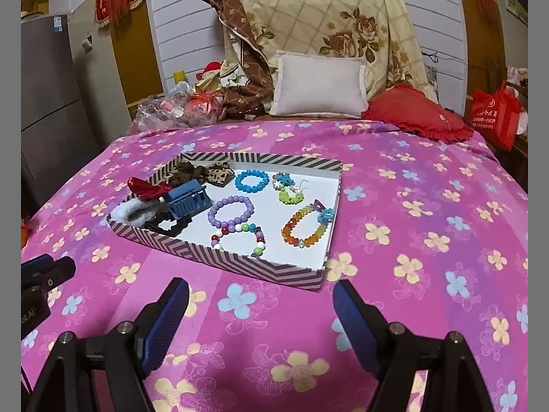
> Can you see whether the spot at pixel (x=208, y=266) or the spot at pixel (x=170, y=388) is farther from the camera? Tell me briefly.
I'd go with the spot at pixel (x=208, y=266).
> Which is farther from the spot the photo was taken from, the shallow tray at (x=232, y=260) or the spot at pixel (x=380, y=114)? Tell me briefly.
The spot at pixel (x=380, y=114) is further away.
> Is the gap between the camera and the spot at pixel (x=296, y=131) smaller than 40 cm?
No
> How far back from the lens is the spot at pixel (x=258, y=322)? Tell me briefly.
19.1 cm from the camera.
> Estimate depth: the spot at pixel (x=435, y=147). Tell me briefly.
Depth: 49.4 cm.
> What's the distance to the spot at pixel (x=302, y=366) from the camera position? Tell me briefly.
Roughly 15.2 cm.
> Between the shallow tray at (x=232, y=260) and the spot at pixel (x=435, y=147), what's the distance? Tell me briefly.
60.0 cm or so.
